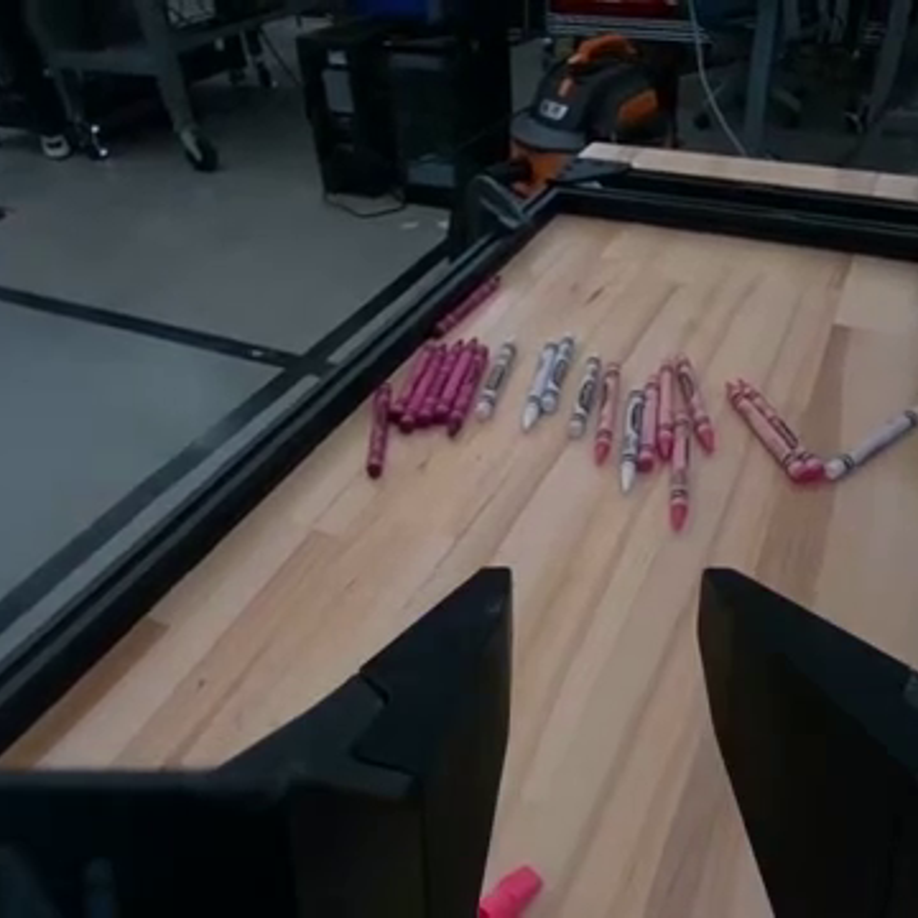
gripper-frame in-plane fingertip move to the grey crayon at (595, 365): 2 cm right / 6 cm down
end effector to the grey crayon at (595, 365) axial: 41 cm
